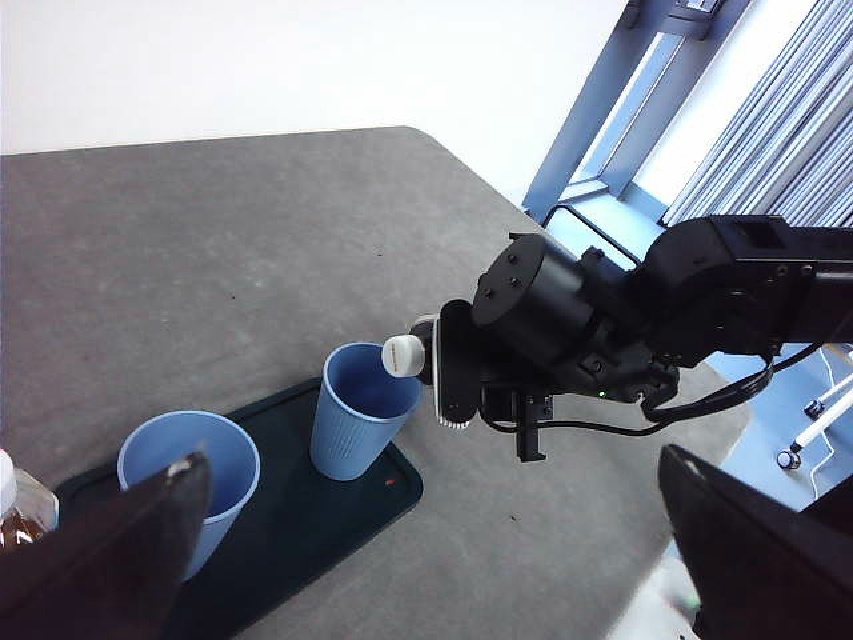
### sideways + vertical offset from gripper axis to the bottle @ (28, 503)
183 mm to the left, 100 mm down

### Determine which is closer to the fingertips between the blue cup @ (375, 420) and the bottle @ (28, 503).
bottle

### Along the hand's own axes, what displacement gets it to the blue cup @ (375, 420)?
49 mm to the left, 169 mm down, 312 mm forward

